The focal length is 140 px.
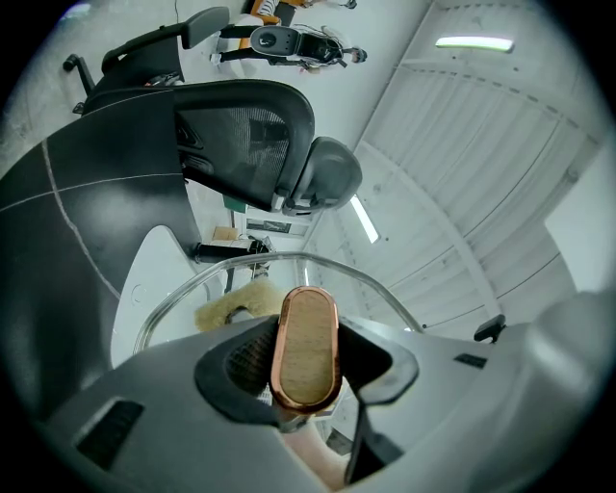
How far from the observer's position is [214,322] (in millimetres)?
105

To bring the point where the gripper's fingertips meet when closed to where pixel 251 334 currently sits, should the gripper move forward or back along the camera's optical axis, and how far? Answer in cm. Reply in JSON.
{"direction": "back", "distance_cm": 3.5}

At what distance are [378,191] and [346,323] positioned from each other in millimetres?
2935

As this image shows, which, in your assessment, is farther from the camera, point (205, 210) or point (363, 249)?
point (363, 249)

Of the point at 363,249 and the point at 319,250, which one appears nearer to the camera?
the point at 363,249

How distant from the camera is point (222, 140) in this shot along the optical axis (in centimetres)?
26.2

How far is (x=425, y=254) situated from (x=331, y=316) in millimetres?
2132

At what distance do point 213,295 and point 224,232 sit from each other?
234.6 cm

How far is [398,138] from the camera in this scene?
2.029m

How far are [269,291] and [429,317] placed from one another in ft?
7.161

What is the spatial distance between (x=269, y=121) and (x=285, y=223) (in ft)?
14.767

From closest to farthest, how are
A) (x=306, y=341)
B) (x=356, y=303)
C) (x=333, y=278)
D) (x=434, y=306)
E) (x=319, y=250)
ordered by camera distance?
1. (x=306, y=341)
2. (x=434, y=306)
3. (x=356, y=303)
4. (x=333, y=278)
5. (x=319, y=250)

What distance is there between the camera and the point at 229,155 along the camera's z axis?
31.7 centimetres

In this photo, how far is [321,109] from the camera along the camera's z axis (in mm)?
2316

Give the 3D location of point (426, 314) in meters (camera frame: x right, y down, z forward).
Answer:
(1.508, 0.905, 1.435)

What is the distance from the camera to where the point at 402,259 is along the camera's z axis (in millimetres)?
1937

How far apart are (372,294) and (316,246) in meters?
2.694

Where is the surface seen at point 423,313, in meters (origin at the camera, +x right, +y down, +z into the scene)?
(1.486, 0.909, 1.486)

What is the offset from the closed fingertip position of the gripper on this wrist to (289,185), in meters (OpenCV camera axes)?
(-0.054, -0.194, 0.223)

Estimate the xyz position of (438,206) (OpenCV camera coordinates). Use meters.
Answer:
(1.619, -0.462, 1.421)

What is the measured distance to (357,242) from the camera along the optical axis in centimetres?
301.2

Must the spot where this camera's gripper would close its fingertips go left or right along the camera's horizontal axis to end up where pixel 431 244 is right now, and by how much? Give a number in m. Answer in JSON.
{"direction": "right", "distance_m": 1.564}

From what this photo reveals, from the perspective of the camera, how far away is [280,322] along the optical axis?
0.317 ft

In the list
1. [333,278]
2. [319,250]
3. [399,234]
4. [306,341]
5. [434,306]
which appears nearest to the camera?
[306,341]

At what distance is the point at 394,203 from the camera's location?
215.8cm

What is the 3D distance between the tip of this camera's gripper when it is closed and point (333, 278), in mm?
3717
